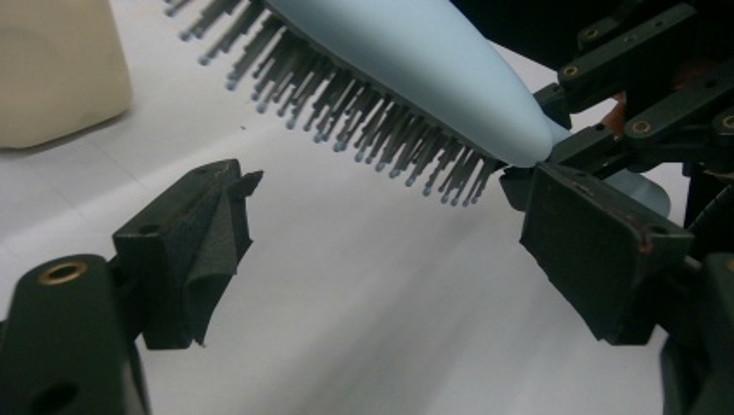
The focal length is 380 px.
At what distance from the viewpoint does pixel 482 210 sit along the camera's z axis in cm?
24.9

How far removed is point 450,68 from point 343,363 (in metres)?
0.129

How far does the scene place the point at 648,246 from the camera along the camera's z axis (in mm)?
68

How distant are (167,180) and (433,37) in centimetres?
17.8

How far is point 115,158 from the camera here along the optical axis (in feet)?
0.695

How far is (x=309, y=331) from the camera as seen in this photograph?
0.170 meters

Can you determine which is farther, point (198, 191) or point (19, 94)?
point (19, 94)

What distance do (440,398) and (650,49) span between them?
16.6 centimetres

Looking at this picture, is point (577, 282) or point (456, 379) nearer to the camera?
point (577, 282)

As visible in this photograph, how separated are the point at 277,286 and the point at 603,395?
0.166m

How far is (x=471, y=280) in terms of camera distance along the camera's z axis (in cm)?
20.9

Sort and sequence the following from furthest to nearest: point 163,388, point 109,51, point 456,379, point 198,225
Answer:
point 109,51 > point 456,379 > point 163,388 > point 198,225

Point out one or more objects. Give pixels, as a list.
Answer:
- grey bristles (373, 121)

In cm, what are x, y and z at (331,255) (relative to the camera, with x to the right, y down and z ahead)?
(-1.9, 2.5, 20.0)

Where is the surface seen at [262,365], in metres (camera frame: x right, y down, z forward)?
(-0.044, 0.066, 0.156)

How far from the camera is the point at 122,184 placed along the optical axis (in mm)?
201

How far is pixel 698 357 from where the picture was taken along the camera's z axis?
0.063m

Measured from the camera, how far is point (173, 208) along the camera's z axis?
3.01 inches
